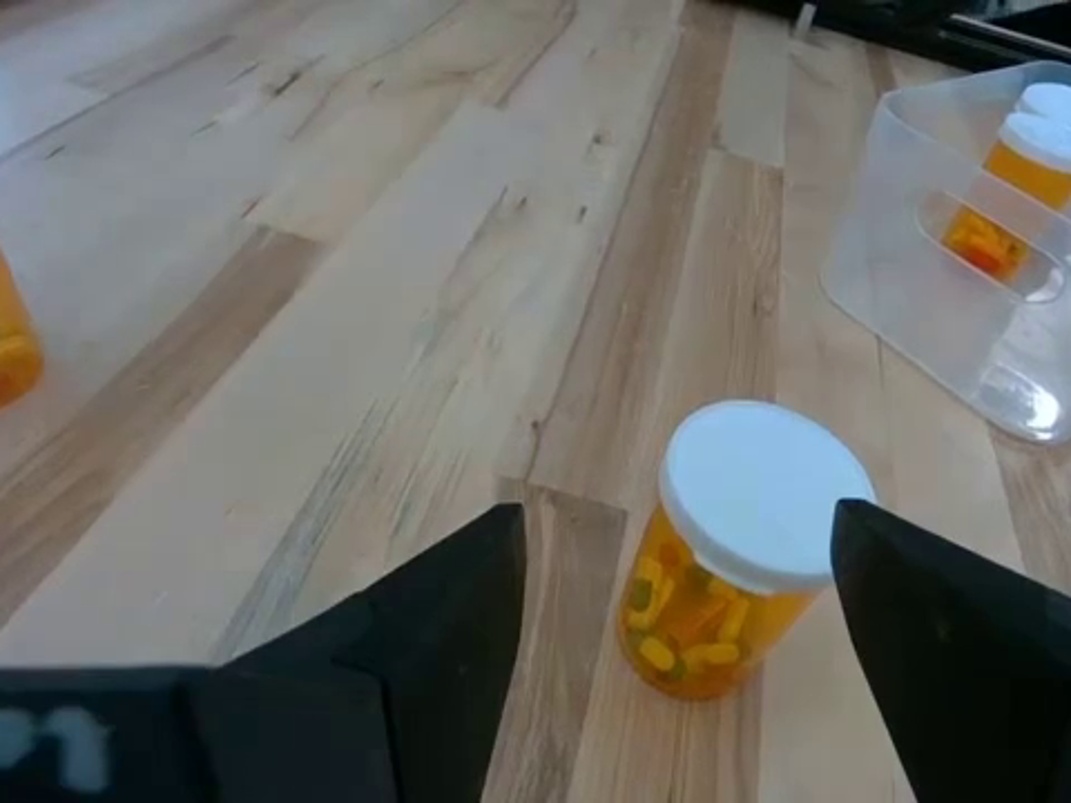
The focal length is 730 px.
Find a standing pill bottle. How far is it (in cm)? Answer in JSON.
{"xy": [732, 560], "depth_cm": 14.1}
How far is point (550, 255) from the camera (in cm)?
30.8
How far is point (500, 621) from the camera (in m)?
0.091
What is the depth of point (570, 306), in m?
0.287
